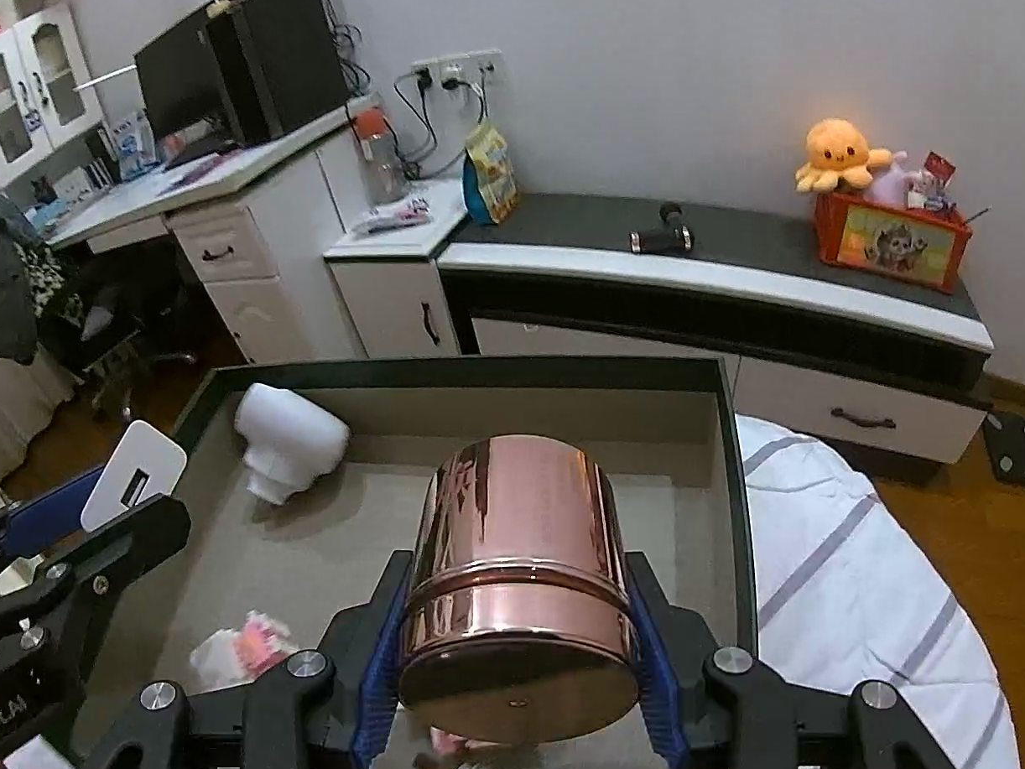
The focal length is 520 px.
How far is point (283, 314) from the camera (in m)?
1.106
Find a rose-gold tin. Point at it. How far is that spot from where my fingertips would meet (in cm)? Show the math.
Where the fingertips would meet: pixel (519, 579), depth ≈ 12.9 cm
Rose-gold tin: pixel (517, 643), depth ≈ 7.7 cm
Ahead = object depth - fingertip depth = 7.7 - 12.9 = -5.2 cm
Right of the fingertips ≈ -0.1 cm
Down from the fingertips ≈ -0.4 cm
Distance = √(ahead² + right² + down²) = √((-5.2)² + (-0.1)² + (-0.4)²) = 5.2 cm
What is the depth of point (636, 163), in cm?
107.8
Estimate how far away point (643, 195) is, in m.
1.136
